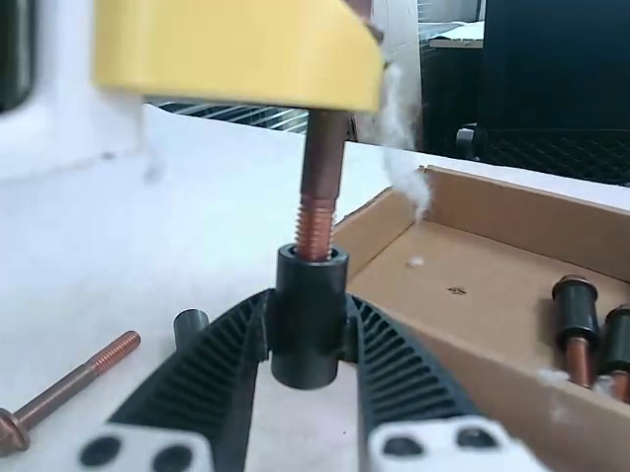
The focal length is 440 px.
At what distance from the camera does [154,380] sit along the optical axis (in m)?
0.092

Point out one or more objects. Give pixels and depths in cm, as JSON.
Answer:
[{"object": "table", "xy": [118, 276], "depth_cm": 30.5}, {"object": "spare bolt", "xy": [67, 378], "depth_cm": 21.4}, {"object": "upright sleeve", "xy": [310, 296], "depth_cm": 11.4}, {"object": "cardboard box", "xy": [512, 210], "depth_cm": 27.4}]

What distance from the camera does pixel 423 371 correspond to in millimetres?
94

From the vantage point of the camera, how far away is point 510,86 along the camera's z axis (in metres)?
0.642

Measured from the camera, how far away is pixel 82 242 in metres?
0.347

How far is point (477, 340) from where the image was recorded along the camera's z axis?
0.732ft

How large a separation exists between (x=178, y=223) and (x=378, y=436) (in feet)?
1.045

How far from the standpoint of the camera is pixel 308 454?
7.27 inches

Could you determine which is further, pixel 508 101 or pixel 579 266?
pixel 508 101

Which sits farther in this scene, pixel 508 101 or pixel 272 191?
pixel 508 101

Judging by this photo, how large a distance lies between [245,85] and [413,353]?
2.62 inches

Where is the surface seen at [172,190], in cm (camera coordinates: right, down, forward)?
(-13.6, -4.4, 42.9)

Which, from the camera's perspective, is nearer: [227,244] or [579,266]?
[579,266]

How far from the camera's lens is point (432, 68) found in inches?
53.82

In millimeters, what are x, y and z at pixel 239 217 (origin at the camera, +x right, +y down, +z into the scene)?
(-63, -15, 373)

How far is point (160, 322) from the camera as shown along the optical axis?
10.32 inches

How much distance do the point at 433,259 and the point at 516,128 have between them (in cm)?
47.7

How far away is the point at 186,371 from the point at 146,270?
9.18 inches
